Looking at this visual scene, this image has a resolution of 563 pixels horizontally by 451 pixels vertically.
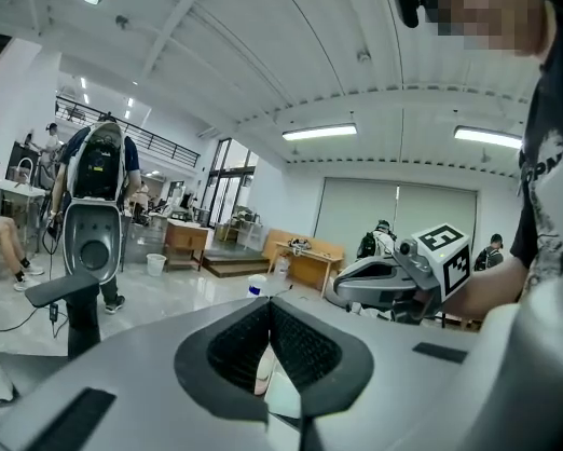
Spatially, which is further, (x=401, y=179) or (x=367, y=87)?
(x=401, y=179)

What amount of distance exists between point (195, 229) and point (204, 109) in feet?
6.810

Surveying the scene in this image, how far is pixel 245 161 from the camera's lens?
19.142ft

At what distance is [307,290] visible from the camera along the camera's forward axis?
298.3 cm

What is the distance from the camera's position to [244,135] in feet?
10.072

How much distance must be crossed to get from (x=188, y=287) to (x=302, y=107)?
3.011m

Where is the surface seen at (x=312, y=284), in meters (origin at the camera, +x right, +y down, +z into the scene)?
(0.653, 1.237, 3.345)

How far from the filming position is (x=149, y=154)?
5.303 m

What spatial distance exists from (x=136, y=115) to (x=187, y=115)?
222.2 cm

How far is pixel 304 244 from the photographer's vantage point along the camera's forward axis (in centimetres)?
333.1

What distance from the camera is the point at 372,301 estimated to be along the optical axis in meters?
0.191

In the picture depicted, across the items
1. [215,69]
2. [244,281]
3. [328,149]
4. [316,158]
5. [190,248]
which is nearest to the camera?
[215,69]

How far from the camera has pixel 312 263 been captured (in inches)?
134.31

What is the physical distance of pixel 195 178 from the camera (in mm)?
6798

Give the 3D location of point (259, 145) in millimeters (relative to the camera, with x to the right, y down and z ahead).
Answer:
(-488, -1844, 3460)

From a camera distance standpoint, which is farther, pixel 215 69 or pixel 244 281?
pixel 244 281

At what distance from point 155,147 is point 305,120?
6707 millimetres

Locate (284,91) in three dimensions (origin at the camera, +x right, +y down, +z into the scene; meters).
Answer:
(0.068, -1.823, 1.826)

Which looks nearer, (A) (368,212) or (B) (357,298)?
(B) (357,298)

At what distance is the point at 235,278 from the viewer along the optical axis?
2.717m

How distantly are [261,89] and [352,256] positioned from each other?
11.610ft

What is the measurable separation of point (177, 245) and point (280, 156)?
3287 mm

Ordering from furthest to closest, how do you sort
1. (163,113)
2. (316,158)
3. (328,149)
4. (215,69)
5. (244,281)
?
1. (163,113)
2. (316,158)
3. (328,149)
4. (244,281)
5. (215,69)
